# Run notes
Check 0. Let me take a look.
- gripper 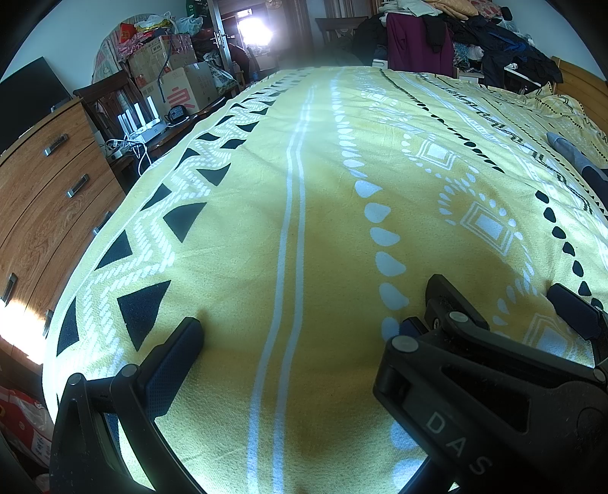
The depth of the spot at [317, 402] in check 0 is 7.2 centimeters.
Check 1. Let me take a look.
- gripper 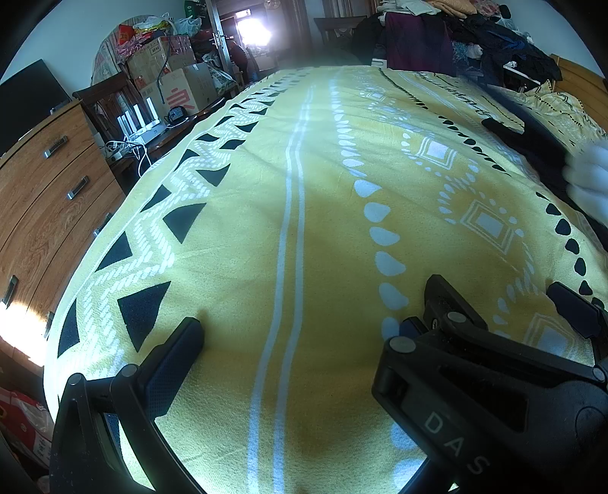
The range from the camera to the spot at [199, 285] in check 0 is 10.9 centimeters.
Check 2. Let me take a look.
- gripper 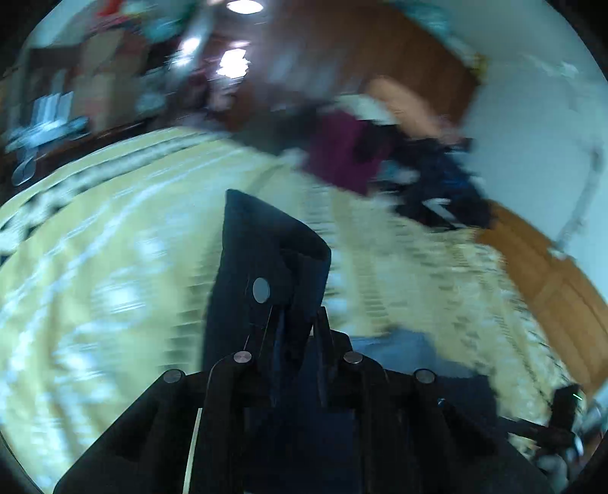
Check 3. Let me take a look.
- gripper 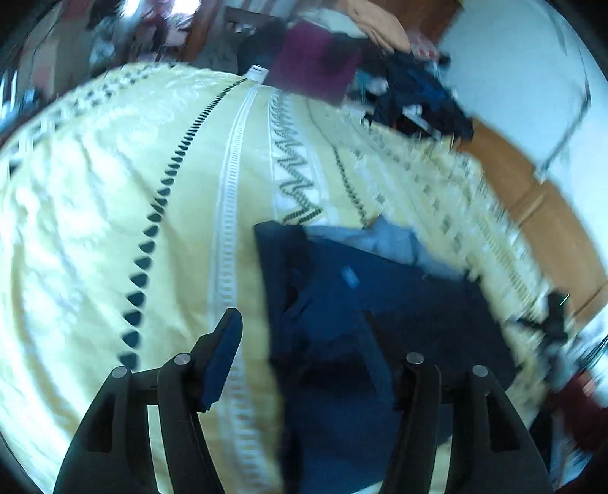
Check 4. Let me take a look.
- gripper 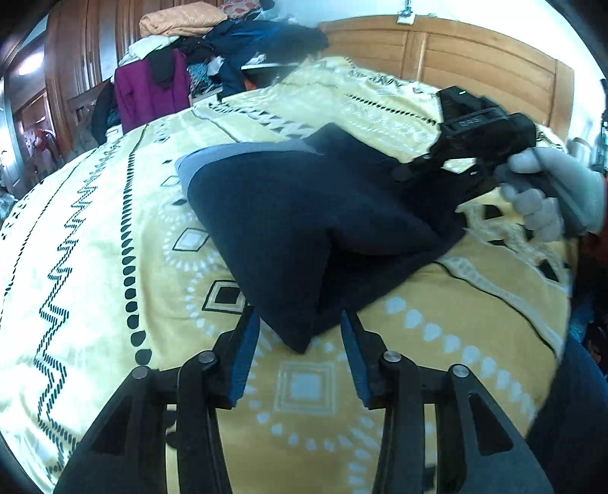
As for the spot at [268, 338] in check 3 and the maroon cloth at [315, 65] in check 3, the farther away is the maroon cloth at [315, 65] in check 3.
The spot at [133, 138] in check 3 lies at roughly 27.8 centimeters from the camera.
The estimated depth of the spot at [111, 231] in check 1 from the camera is 14.9 centimeters.
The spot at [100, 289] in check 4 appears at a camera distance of 18.9 centimeters.
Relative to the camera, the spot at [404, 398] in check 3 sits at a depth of 6.1 centimeters.
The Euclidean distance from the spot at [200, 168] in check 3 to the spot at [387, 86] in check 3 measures 140.6 centimeters.
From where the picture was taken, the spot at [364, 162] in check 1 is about 17.5 centimeters away.
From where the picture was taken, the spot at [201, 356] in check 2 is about 22.8 centimeters away.
